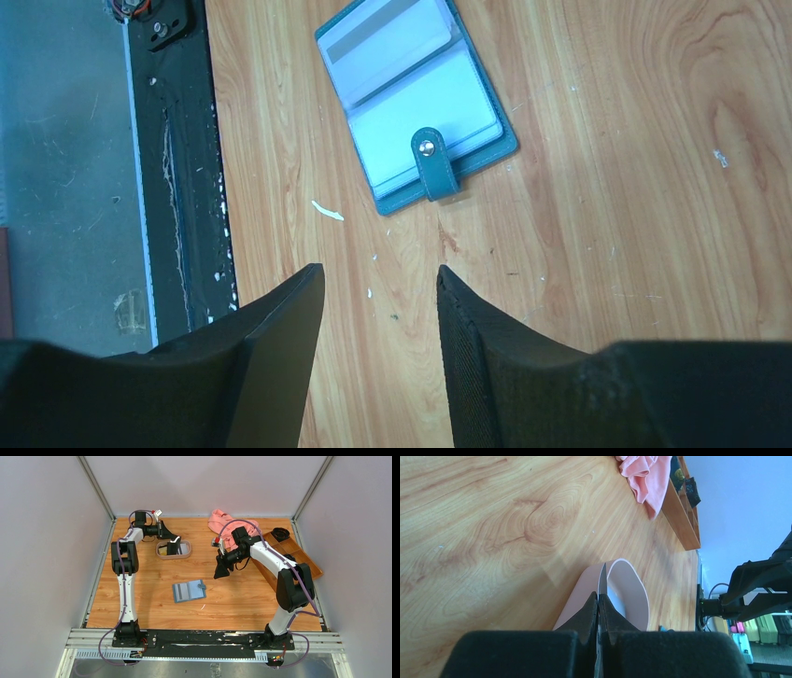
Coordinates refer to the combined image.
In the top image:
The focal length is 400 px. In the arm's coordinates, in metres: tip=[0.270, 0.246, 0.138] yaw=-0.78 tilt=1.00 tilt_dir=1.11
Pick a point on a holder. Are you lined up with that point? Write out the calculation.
Holder: at (416, 94)
Going straight down, the gripper lands at: (466, 262)
Gap right in the picture ≈ -0.031 m
Gap up in the picture ≈ 0.110 m
Picture right, in the arm's axes = (cos(yaw), sin(yaw)) = (cos(-0.78), sin(-0.78)) = (0.711, -0.703)
Picture up, in the arm's axes = (-sin(yaw), cos(yaw)) = (0.703, 0.711)
Move = gap right * picture right + gap up * picture up = -0.031 * (0.711, -0.703) + 0.110 * (0.703, 0.711) = (0.055, 0.100) m
Goal = tip + move = (0.270, 0.246) + (0.055, 0.100) = (0.325, 0.346) m
Length of the move = sqrt(0.055^2 + 0.100^2) = 0.114 m
Lined up (within 0.02 m)? 0.114 >= 0.02, so no
